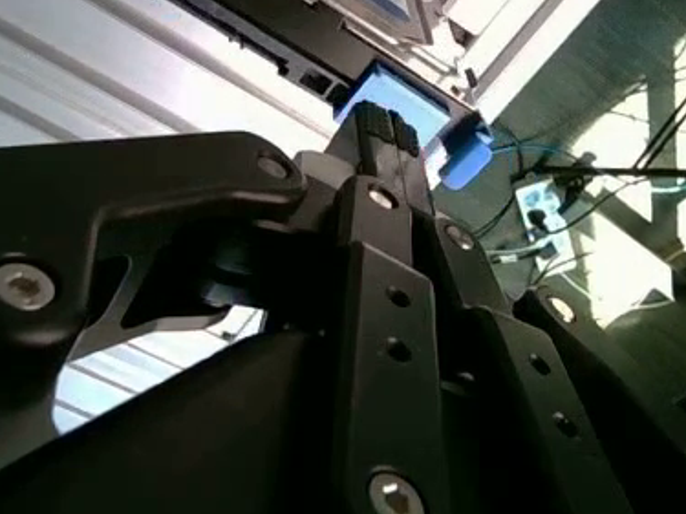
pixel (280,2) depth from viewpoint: 7 in
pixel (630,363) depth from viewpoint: 5 in
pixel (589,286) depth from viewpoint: 60 in
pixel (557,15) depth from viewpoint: 13 in
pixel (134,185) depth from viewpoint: 4 in
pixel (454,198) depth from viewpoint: 55 in
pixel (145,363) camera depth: 19 in
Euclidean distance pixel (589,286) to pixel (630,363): 58 in
